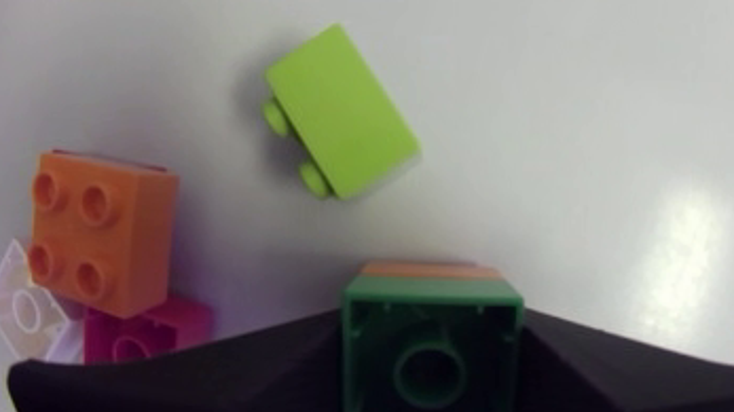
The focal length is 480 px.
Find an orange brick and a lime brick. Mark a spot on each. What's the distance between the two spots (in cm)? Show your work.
Orange brick: pixel (102, 231), depth ≈ 8.3 cm
Lime brick: pixel (339, 110), depth ≈ 9.1 cm
Difference across the image ≈ 5.7 cm
Depth difference = 9.1 - 8.3 = 0.8 cm
Straight-line distance = sqrt(difference across the image^2 + depth difference^2) = sqrt(5.7^2 + 0.8^2) = 5.8 cm
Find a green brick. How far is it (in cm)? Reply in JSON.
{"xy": [430, 364], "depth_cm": 9.1}
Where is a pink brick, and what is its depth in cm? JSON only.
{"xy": [149, 330], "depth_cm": 10.4}
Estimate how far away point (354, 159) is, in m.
0.091
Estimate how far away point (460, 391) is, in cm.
8.4
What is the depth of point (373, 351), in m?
0.090
